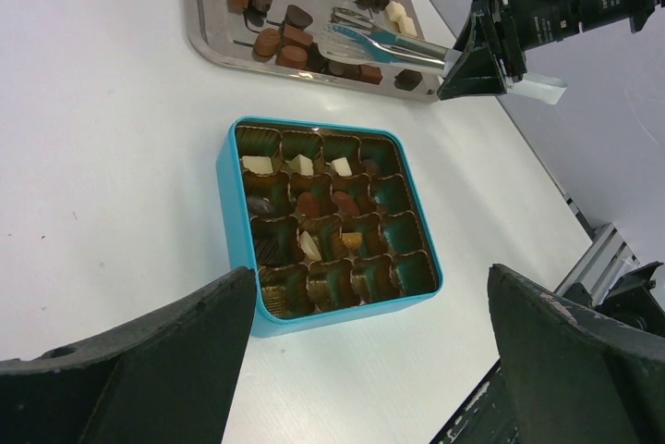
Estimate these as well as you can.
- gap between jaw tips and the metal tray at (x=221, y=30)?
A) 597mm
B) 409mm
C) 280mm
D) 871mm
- B
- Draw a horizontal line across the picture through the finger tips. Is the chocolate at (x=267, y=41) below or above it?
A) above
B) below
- A
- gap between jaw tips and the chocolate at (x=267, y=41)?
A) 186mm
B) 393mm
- B
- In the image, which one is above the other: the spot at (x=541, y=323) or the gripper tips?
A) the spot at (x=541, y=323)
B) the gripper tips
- B
